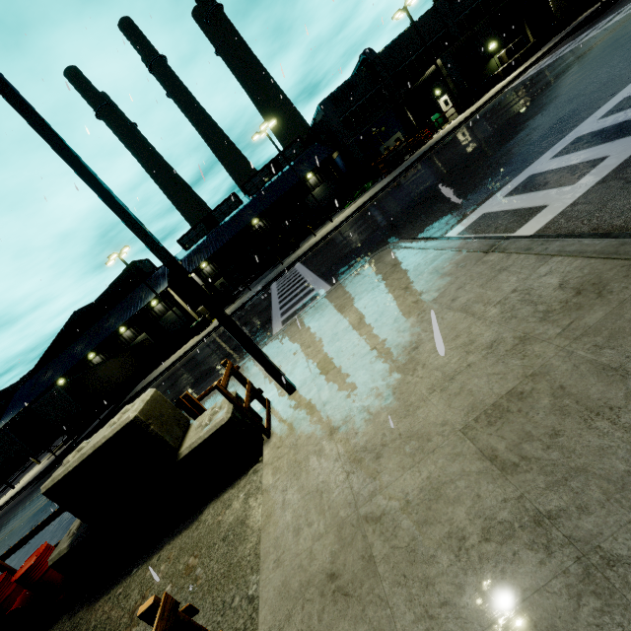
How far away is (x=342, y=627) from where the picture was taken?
7.73 ft

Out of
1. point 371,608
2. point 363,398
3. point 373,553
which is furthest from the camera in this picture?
point 363,398

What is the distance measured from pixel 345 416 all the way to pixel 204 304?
9.98 ft

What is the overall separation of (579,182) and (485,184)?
377cm

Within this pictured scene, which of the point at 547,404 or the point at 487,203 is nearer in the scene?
the point at 547,404

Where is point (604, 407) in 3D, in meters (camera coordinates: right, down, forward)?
(2.16, 0.69, 2.35)

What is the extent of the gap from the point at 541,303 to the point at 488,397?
1410mm

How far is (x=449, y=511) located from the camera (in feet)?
8.22

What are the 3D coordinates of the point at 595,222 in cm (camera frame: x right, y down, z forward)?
(405, -135, 457)

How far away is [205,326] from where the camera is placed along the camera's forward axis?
29.3 meters

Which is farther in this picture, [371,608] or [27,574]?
[27,574]

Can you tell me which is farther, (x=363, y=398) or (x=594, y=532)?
(x=363, y=398)

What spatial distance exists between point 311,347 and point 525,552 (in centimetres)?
566

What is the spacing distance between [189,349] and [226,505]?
22.7 metres

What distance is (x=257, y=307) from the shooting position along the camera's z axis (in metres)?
20.5

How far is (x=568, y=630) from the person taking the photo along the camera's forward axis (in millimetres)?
1648

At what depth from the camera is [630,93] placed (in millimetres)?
7461

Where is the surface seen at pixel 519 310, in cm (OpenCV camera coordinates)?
(244, -6, 378)

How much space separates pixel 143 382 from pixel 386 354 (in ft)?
99.9

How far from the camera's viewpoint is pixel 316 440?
441cm

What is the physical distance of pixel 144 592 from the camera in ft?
14.9

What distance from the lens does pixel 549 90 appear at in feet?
44.7

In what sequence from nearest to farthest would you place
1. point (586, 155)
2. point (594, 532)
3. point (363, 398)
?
point (594, 532), point (363, 398), point (586, 155)
